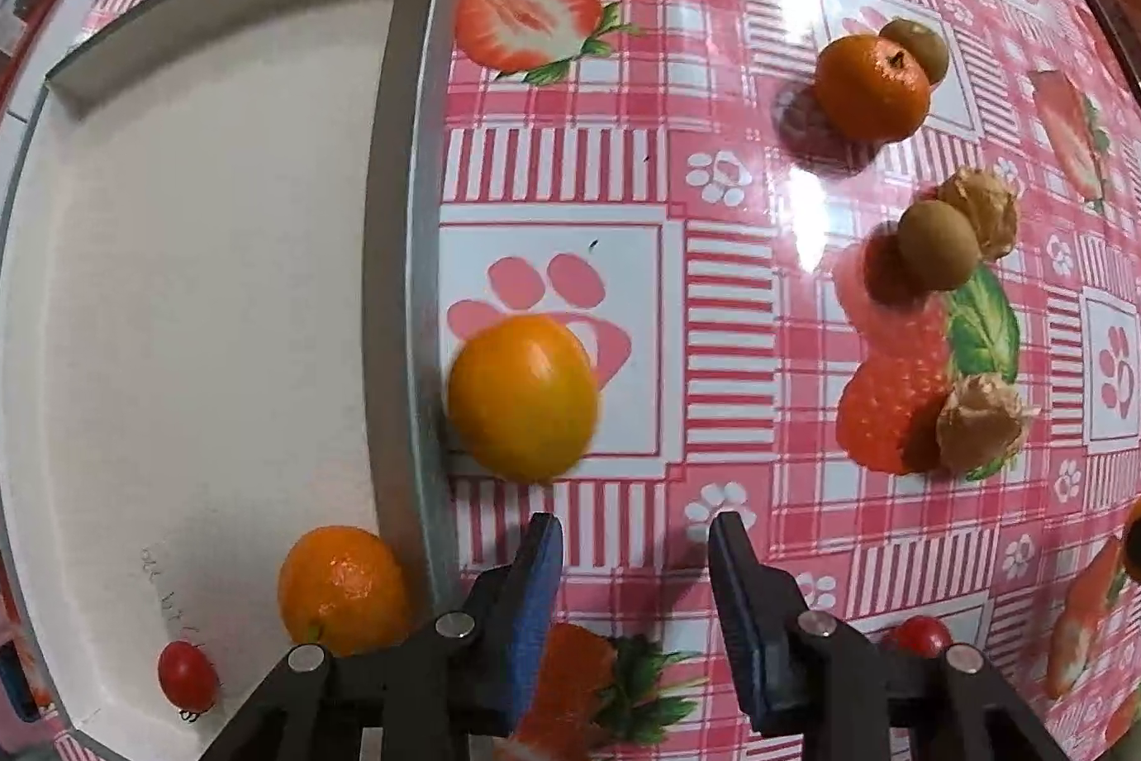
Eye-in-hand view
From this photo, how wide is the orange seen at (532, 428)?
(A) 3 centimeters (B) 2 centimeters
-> A
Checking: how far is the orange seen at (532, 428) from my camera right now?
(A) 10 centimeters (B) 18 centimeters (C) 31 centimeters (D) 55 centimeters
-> A
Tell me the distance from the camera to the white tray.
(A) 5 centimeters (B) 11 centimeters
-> B
